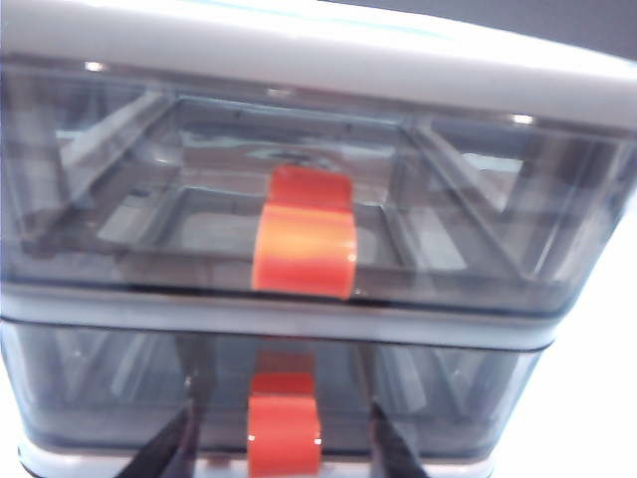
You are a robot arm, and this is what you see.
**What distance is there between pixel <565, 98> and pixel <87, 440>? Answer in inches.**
It comes to 4.6 inches.

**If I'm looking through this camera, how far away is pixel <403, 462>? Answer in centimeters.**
Depth: 7.8 centimeters.

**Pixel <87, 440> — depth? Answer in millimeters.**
Pixel <87, 440> sits about 101 millimeters away.

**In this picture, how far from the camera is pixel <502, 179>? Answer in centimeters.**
Looks like 8.0 centimeters.

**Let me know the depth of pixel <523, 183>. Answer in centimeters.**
That's 8.0 centimeters.

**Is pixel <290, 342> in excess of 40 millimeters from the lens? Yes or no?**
Yes

